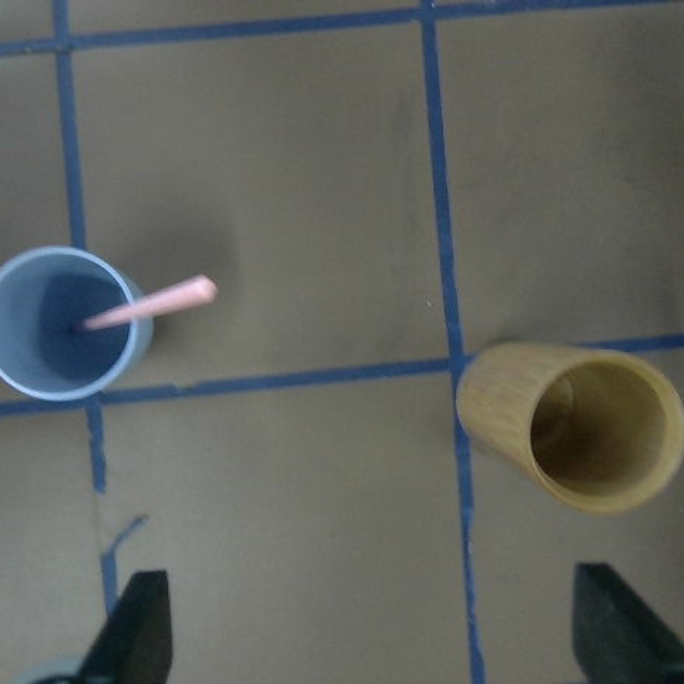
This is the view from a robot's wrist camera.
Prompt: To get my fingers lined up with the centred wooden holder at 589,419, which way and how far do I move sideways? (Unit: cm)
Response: 15.6 cm to the right.

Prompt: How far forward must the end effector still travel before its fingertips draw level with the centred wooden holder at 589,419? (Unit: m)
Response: 0.252 m.

